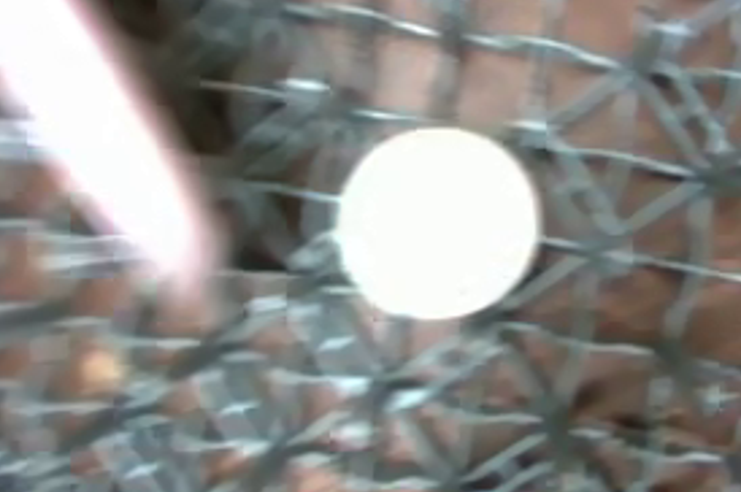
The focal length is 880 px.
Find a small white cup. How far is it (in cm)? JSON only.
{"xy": [436, 223], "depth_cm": 26.4}
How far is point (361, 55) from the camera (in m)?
0.37
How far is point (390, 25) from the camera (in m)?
0.37
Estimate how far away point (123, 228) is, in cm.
21.8
